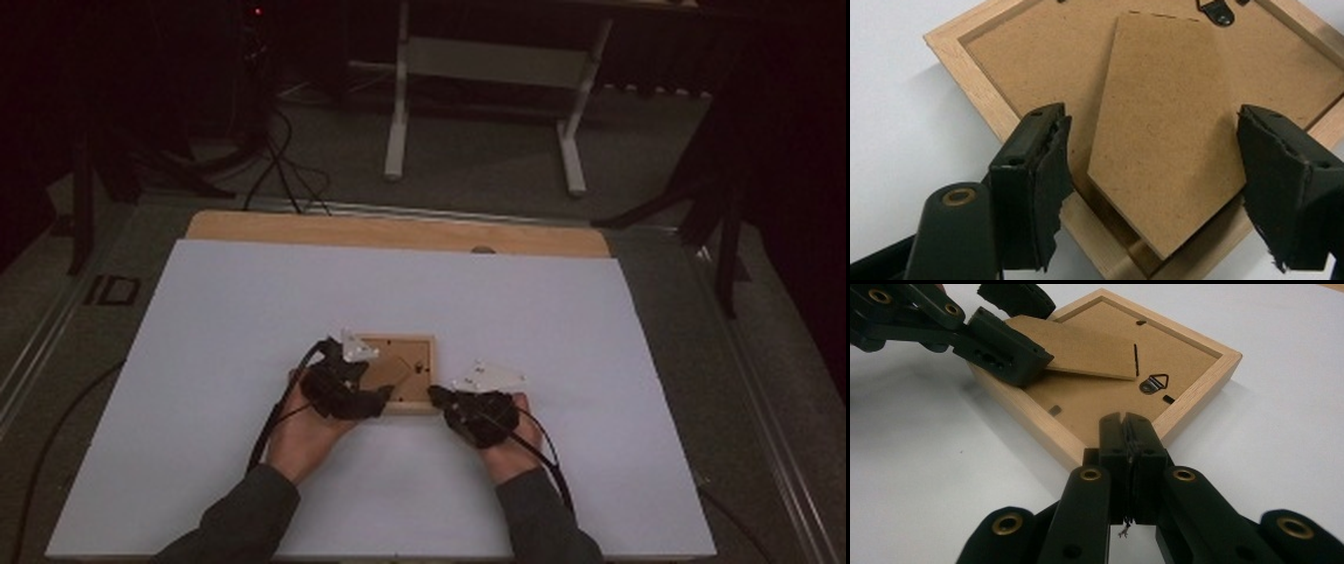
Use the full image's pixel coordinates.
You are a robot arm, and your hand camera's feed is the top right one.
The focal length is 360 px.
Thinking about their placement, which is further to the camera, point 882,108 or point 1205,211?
point 882,108

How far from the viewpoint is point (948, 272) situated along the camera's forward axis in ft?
0.171

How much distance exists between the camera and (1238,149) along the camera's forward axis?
93 mm

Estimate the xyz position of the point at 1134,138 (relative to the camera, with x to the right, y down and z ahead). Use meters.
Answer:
(0.010, -0.001, 0.093)

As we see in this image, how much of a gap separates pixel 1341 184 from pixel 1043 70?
0.097 meters

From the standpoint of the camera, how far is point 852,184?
143 millimetres

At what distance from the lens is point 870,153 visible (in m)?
0.148

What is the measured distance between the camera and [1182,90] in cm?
10.2

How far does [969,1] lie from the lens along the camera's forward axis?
0.177 m

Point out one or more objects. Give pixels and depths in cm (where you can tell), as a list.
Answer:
- stand (1164, 135): 9.4 cm
- hanger (1215, 5)

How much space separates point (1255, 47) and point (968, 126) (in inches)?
4.63

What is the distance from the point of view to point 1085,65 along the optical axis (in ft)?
0.423

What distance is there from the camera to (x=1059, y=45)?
0.435ft

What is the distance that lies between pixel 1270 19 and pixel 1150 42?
5.1cm

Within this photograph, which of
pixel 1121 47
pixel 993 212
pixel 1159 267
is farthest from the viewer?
pixel 1121 47

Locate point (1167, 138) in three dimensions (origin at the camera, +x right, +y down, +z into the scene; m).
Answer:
(0.019, 0.000, 0.094)

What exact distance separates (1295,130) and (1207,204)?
0.027 metres

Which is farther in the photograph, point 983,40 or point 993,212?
point 983,40
